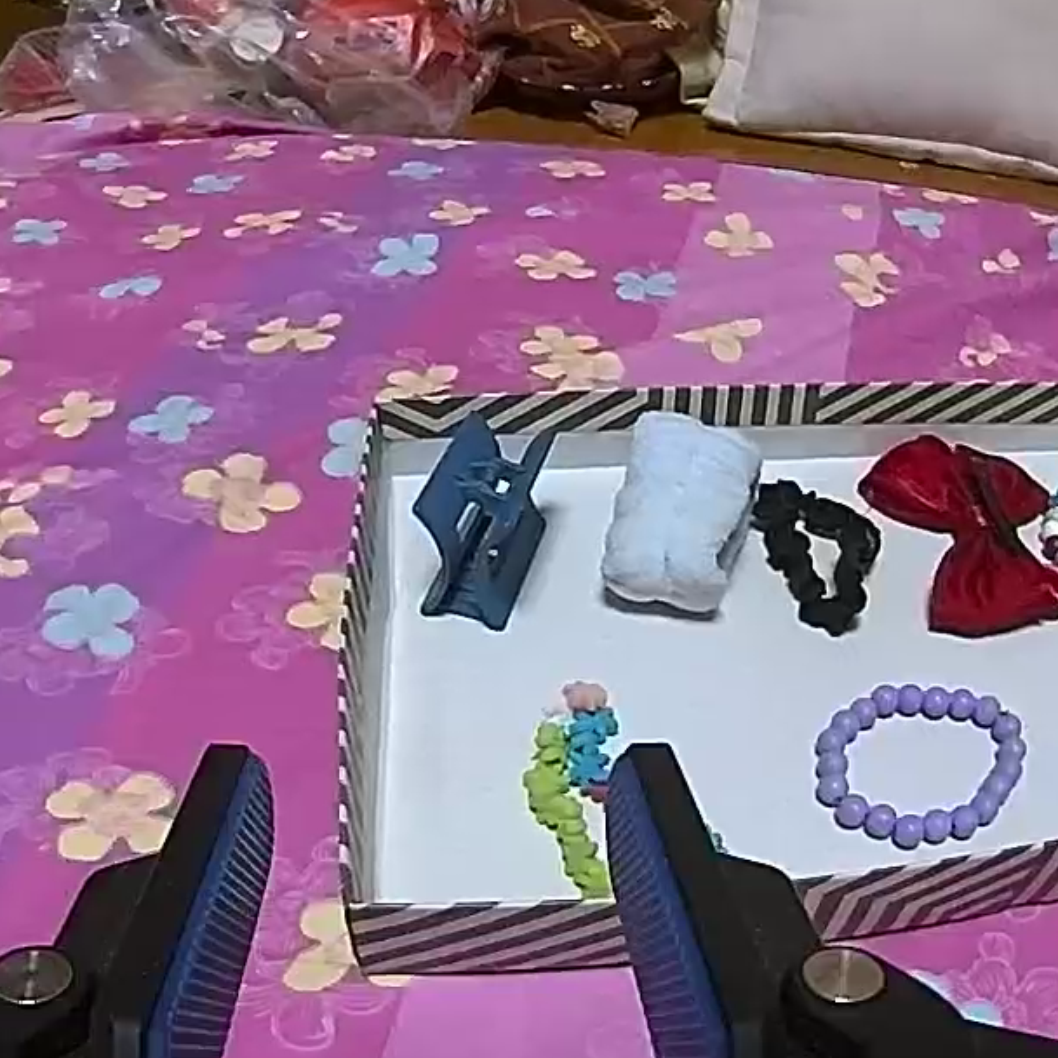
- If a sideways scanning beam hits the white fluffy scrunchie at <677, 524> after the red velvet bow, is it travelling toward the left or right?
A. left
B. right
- A.
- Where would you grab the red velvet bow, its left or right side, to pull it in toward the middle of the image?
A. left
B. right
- A.
